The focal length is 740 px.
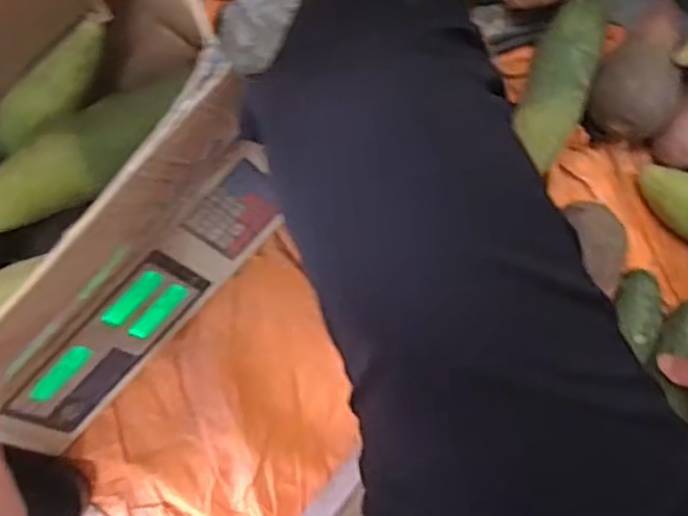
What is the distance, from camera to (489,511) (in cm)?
36.9

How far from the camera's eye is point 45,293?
1.120 feet

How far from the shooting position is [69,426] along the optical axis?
691mm

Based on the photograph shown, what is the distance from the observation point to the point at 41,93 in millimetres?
521

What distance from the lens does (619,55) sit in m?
0.630

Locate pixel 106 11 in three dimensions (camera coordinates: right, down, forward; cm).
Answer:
(-16.5, -17.5, 52.1)

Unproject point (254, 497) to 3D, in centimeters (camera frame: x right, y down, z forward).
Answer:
(-7.7, 21.2, 70.4)

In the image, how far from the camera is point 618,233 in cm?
64.4

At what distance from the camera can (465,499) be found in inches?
14.70

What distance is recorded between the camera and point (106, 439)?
70.8 centimetres

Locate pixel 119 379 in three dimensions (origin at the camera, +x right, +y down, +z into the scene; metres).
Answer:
(-0.196, 0.103, 0.694)

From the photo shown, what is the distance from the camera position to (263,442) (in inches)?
27.58
